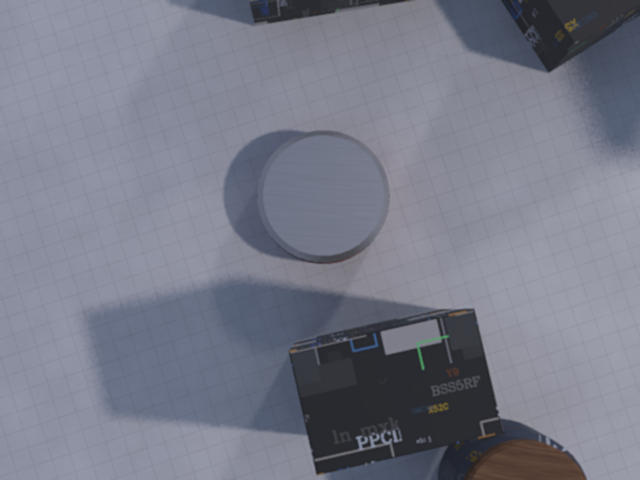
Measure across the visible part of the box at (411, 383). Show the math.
True size ≈ 9.6 cm
Opposite edges: (302, 409), (487, 366)
Apparent size = √((487 − 302)² + (409 − 366)²) = 190 px
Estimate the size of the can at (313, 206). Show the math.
True size ≈ 8.4 cm
Opposite edges: (276, 243), (370, 150)
Apparent size = √((370 − 276)² + (243 − 150)²) = 132 px
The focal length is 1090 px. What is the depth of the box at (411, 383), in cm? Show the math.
Distance from the camera = focal length × true size ÷ apparent size = 1090 × 9.6 ÷ 190 = 55.1 cm
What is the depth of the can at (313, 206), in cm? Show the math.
Distance from the camera = focal length × true size ÷ apparent size = 1090 × 8.4 ÷ 132 = 69.4 cm
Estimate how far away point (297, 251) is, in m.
0.689
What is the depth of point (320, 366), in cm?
55.0
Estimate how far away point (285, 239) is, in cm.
68.9
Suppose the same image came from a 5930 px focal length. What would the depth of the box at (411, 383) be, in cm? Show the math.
Distance from the camera = focal length × true size ÷ apparent size = 5930 × 9.6 ÷ 190 = 299.6 cm
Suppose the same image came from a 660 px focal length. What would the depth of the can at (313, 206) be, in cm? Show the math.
Distance from the camera = focal length × true size ÷ apparent size = 660 × 8.4 ÷ 132 = 42.0 cm
